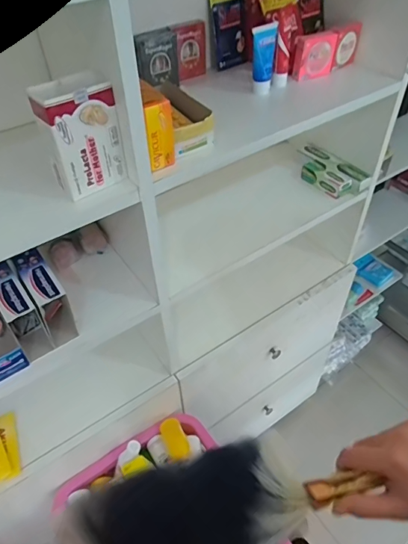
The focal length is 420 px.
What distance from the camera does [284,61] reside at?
668mm

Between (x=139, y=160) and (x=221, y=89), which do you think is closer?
(x=139, y=160)

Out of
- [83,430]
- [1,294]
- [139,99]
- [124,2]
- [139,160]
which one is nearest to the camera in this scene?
[124,2]

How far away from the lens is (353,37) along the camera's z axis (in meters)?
0.717

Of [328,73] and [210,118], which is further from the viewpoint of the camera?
[328,73]

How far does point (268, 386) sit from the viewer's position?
115.5cm

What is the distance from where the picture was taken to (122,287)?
0.694m

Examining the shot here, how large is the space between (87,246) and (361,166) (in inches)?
22.00

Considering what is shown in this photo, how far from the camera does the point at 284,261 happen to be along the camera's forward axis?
1075 millimetres

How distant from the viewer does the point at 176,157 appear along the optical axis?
53.9 centimetres

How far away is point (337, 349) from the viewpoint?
4.523ft

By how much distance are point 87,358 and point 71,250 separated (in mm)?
235

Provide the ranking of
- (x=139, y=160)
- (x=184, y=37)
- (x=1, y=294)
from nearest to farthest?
(x=139, y=160), (x=1, y=294), (x=184, y=37)

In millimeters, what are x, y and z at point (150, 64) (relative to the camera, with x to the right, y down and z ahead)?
(-84, -324, 656)

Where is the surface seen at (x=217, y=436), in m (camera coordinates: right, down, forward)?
(0.039, 0.469, 1.193)

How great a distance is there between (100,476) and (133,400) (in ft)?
0.485

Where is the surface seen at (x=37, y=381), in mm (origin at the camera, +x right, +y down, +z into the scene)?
(-312, 205, 786)

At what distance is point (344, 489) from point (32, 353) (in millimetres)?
446

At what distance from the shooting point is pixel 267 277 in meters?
1.098

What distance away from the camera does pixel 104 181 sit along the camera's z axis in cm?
50.2

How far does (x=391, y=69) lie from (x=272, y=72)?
0.718 ft

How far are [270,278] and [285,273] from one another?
40 millimetres
